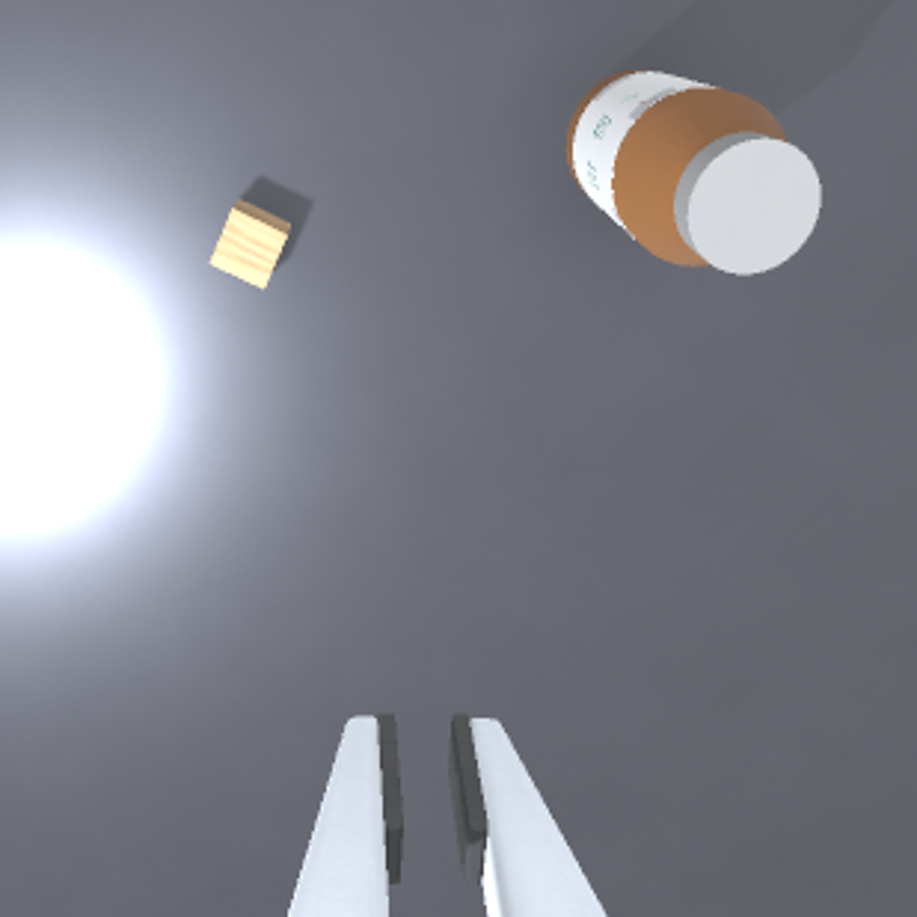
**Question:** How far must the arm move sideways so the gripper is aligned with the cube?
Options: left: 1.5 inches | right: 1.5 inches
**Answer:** left: 1.5 inches

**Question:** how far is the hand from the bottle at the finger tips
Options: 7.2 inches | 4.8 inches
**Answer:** 7.2 inches

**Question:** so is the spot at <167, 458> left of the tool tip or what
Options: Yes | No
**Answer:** Yes

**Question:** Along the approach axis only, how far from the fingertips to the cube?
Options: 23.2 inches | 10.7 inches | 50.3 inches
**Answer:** 10.7 inches

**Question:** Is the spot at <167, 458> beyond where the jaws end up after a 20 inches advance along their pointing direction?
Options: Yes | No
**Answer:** No

